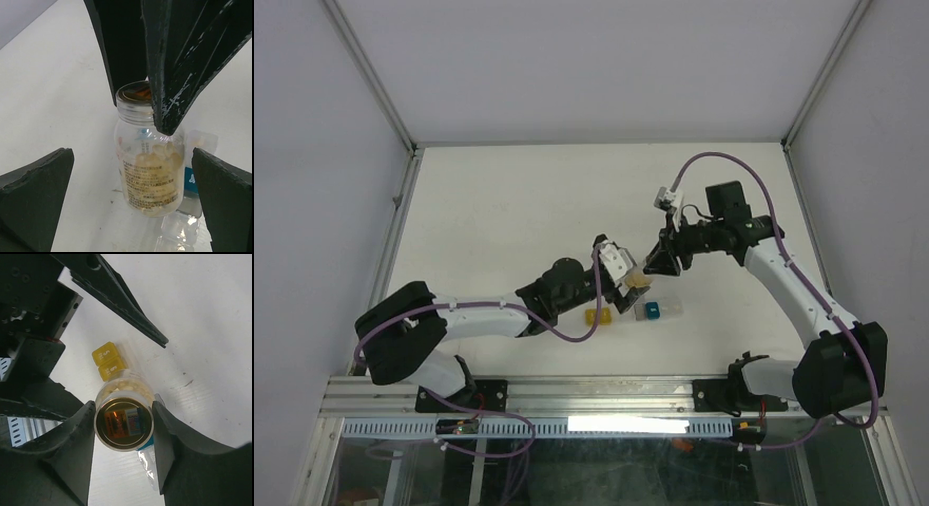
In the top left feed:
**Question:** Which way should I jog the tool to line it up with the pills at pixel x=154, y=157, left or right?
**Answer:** Right, that's it.

